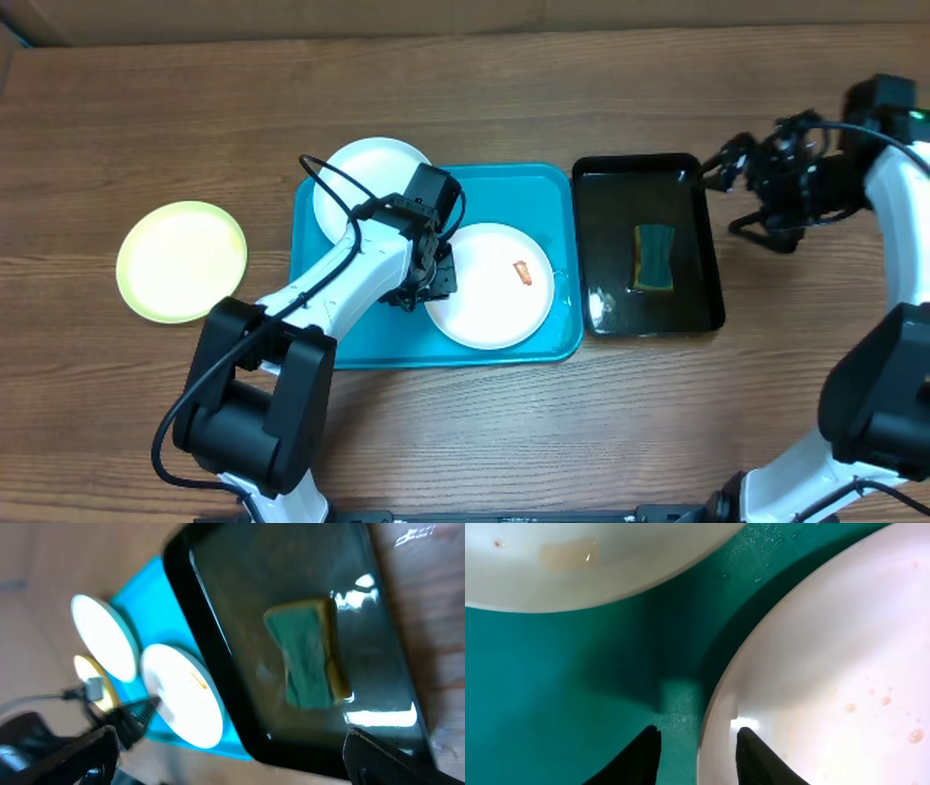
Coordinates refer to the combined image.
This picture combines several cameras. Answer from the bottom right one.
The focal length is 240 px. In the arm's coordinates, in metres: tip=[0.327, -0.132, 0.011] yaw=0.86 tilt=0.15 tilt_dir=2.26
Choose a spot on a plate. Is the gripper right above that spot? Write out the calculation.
Plate: pixel (829, 654)
Spot straight below the gripper: (695, 718)
Error right in the image ≈ 0.055 m
Error up in the image ≈ 0.033 m
Image right, in the arm's axes = (cos(yaw), sin(yaw)) = (cos(0.86), sin(0.86)) = (0.652, 0.758)
Image up, in the arm's axes = (-sin(yaw), cos(yaw)) = (-0.758, 0.652)
Move = error right × image right + error up × image up = 0.055 × (0.652, 0.758) + 0.033 × (-0.758, 0.652) = (0.011, 0.063) m
New position = tip + move = (0.327, -0.132) + (0.011, 0.063) = (0.338, -0.069) m
Distance to move = √(0.011² + 0.063²) = 0.064 m
Lined up (within 0.02 m)? 0.064 ≥ 0.02, so no
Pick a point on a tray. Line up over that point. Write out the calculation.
Tray: pixel (574, 668)
Spot straight below the gripper: (695, 718)
Error right in the image ≈ -0.051 m
Error up in the image ≈ 0.024 m
Image right, in the arm's axes = (cos(yaw), sin(yaw)) = (cos(0.86), sin(0.86)) = (0.652, 0.758)
Image up, in the arm's axes = (-sin(yaw), cos(yaw)) = (-0.758, 0.652)
Move = error right × image right + error up × image up = -0.051 × (0.652, 0.758) + 0.024 × (-0.758, 0.652) = (-0.051, -0.023) m
New position = tip + move = (0.327, -0.132) + (-0.051, -0.023) = (0.276, -0.155) m
Distance to move = √((-0.051)² + (-0.023)²) = 0.056 m
Lined up before moving (within 0.02 m)? 0.056 ≥ 0.02, so no
